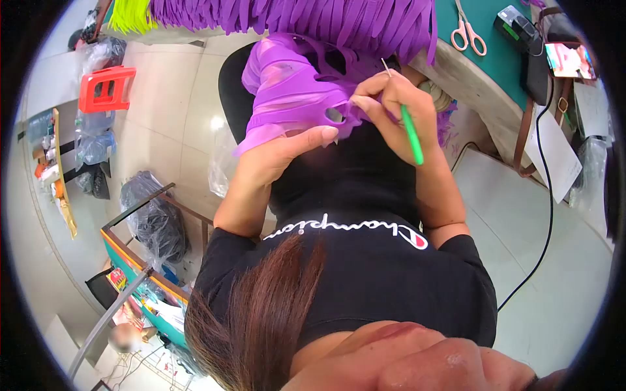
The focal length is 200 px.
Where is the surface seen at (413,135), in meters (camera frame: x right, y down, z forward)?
(0.098, -0.055, 0.176)

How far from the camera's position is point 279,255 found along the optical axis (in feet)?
0.71

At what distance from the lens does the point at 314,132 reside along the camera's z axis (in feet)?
0.66

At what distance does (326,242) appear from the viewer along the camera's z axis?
23.6 cm

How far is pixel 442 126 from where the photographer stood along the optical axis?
0.72m

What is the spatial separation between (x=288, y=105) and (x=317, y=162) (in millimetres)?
244

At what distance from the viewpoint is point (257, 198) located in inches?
10.14

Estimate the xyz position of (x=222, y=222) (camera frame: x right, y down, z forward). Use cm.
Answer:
(-15.6, 5.2, 31.2)

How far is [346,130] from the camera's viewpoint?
231 mm

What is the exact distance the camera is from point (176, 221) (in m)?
1.27

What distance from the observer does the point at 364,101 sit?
191 mm

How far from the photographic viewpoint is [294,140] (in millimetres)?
196

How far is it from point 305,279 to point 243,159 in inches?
5.61

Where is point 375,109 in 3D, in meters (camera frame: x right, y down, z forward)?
(0.063, -0.085, 0.188)
